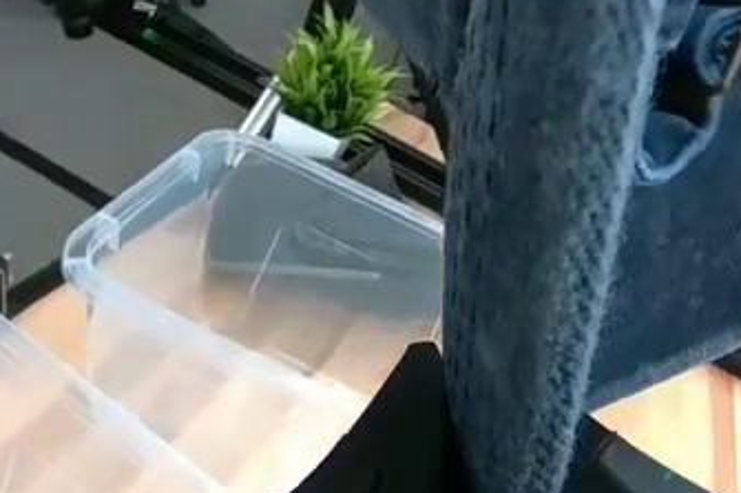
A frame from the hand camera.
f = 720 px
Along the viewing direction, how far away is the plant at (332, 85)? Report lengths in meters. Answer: 0.66 meters
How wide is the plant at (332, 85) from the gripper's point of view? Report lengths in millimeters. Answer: 102 millimeters
